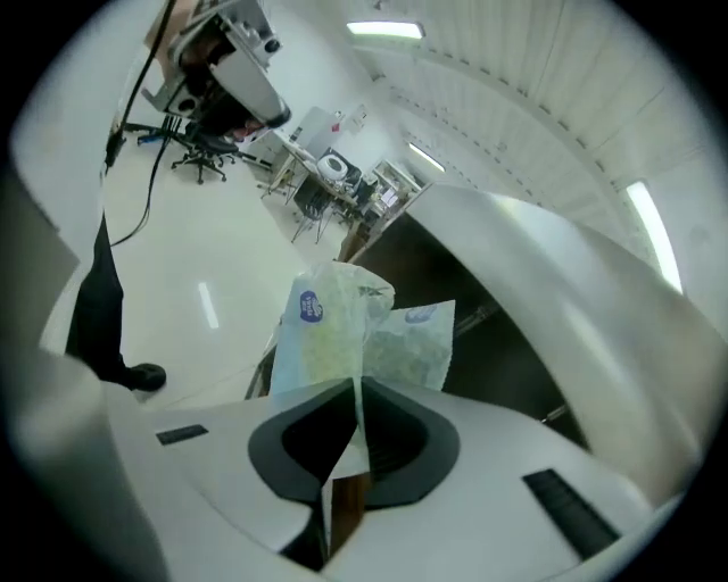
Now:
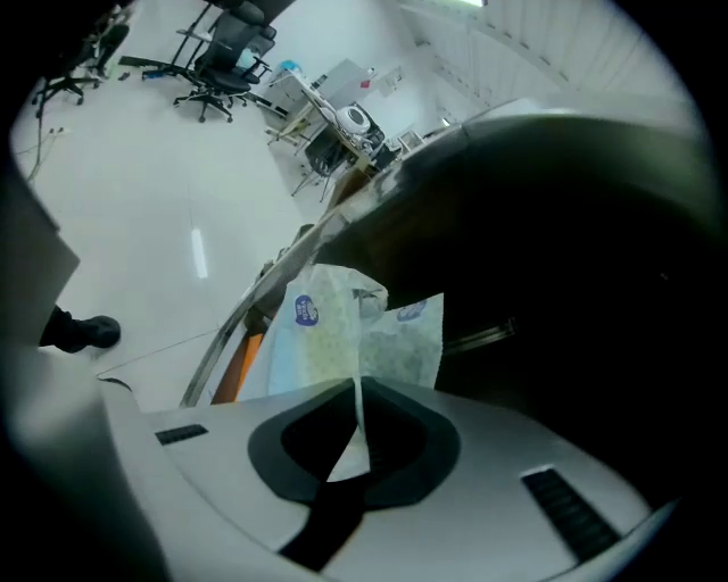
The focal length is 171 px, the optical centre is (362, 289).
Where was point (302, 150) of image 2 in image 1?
[291, 199]
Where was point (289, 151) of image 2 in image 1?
[280, 201]
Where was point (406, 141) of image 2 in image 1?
[381, 171]
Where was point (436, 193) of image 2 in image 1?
[401, 246]
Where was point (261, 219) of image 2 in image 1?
[269, 268]
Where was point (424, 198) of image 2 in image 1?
[396, 249]
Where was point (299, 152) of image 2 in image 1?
[289, 201]
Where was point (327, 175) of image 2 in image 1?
[318, 218]
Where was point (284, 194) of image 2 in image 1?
[285, 243]
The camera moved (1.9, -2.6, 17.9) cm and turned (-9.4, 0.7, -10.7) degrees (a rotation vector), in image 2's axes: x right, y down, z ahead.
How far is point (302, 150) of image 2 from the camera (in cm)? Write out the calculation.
Match in image 1: (291, 199)
Lens distortion: too large to triangulate
Estimated depth: about 203.8 cm
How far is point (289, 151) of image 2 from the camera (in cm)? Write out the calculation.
Match in image 1: (280, 201)
Lens distortion: too large to triangulate
Estimated depth: about 182.1 cm
